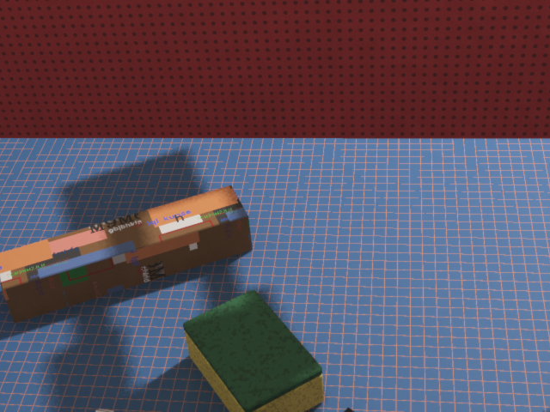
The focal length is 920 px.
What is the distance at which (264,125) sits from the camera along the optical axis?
4.128ft

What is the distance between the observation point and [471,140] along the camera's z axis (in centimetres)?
83.6

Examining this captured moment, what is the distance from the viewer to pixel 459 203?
771 mm

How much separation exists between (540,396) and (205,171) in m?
0.358

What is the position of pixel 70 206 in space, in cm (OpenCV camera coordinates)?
(-18.0, 0.0, 80.6)

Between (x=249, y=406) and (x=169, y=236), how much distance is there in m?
0.175

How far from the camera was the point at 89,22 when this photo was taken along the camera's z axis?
1.181 meters

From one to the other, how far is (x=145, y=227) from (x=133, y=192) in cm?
10.2

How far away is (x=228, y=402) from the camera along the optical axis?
61.6cm

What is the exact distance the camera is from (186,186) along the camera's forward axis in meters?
0.816

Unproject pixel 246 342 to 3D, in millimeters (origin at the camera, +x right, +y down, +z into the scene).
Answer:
(-20, 93, 624)

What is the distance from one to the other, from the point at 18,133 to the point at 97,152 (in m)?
0.493

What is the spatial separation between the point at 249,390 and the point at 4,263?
231 millimetres

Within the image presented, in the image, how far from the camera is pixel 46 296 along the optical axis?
69.7 centimetres

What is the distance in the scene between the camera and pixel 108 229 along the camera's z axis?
2.365ft

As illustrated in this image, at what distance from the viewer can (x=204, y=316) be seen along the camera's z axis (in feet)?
2.119

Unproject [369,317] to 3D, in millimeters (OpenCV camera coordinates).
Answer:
(70, 82, 681)

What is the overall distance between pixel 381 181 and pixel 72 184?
278 mm
